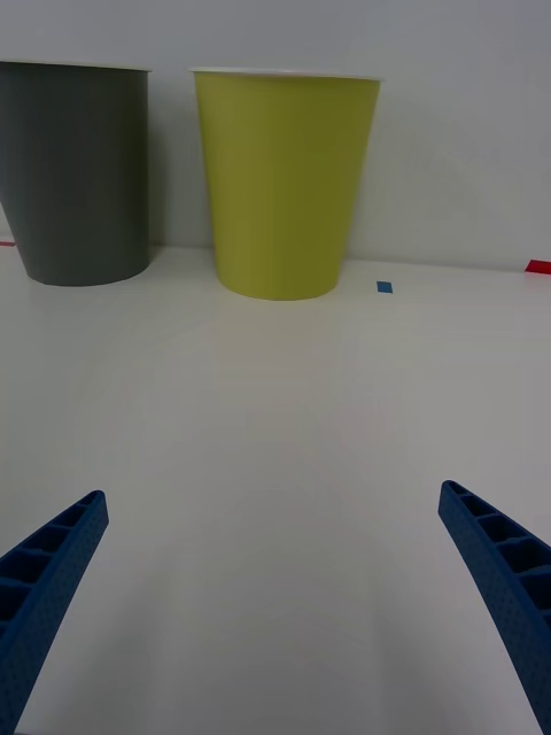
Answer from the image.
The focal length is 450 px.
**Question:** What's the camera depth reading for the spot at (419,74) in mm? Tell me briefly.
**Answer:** Estimated at 555 millimetres.

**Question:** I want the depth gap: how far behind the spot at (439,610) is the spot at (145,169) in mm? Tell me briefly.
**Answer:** Roughly 327 millimetres farther from the camera.

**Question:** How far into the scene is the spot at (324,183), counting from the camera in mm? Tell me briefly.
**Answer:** Around 472 millimetres.

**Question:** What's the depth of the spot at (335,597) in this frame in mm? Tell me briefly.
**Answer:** About 229 millimetres.

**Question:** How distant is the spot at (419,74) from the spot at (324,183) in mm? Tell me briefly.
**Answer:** About 230 millimetres apart.

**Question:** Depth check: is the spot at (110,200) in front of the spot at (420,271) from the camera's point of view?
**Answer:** yes

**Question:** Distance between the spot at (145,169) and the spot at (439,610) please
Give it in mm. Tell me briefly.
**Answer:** The distance is about 549 millimetres.

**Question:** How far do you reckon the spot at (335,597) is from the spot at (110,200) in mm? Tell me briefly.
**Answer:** Straight line: 478 millimetres.

